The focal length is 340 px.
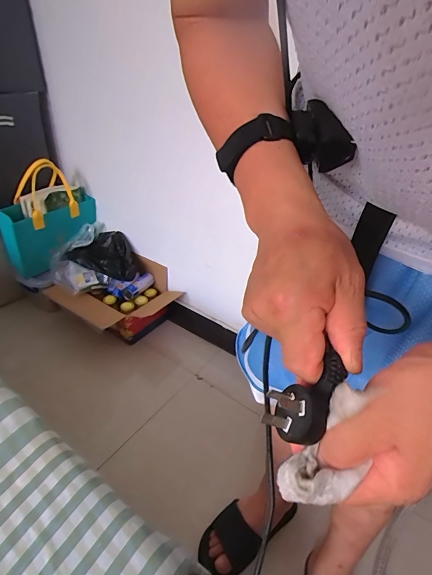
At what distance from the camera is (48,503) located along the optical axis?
1.473 feet

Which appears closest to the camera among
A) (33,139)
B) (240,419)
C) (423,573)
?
(423,573)

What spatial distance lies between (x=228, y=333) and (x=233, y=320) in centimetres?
6.1

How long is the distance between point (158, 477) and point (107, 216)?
102.6 cm

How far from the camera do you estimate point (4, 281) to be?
1.53m

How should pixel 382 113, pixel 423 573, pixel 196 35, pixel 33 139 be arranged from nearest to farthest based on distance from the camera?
pixel 382 113
pixel 196 35
pixel 423 573
pixel 33 139

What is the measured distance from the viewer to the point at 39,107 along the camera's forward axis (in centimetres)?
141.8

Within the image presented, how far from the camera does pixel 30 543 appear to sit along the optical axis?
418 millimetres

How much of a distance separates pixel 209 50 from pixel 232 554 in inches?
36.81

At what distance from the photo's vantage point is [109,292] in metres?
1.37

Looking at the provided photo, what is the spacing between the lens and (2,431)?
52.5 cm

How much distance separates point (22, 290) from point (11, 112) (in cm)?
72.0

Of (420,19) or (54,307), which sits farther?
(54,307)

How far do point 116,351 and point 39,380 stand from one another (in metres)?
0.40

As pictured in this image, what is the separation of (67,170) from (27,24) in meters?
0.54

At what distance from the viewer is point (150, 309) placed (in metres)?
1.29

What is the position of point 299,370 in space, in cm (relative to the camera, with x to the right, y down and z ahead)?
(5.5, 5.4, 22.5)

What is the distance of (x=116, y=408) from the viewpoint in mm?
1123

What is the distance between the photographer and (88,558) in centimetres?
40.8

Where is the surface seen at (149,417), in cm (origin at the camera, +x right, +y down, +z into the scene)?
(-21.2, 41.3, 109.4)

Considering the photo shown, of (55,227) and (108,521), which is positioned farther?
(55,227)

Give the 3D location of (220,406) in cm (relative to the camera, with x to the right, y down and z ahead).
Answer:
(1.4, 39.5, 113.8)

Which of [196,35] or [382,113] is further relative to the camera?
[196,35]
